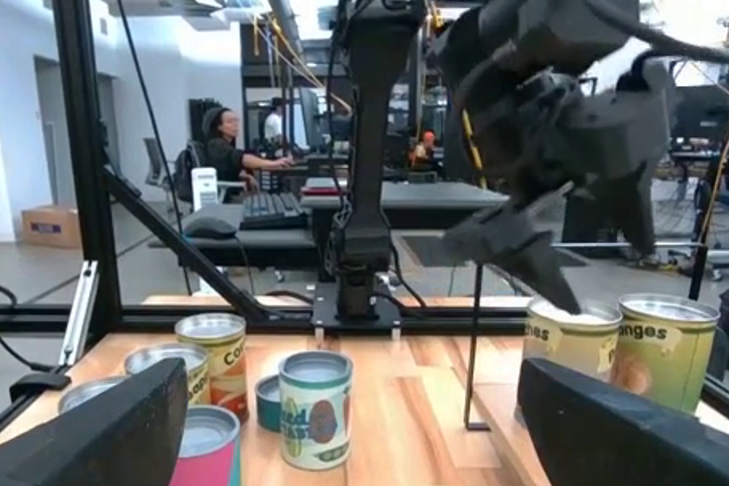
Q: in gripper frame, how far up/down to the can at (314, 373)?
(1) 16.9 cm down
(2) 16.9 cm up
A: (1) 16.9 cm down
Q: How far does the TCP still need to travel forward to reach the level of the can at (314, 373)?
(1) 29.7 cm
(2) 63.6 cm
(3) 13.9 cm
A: (1) 29.7 cm
